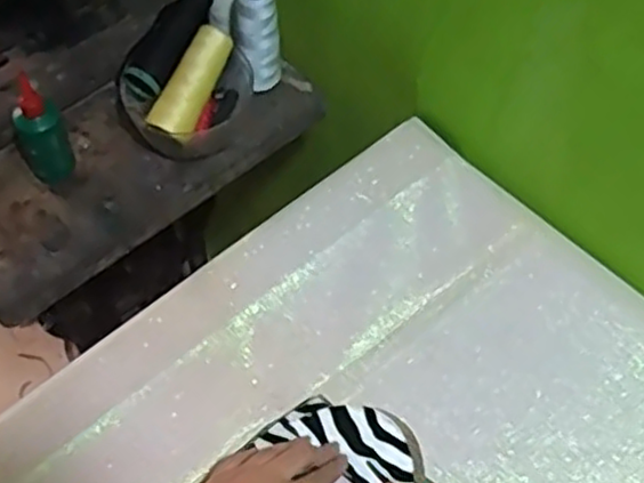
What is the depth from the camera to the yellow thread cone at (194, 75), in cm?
72.1
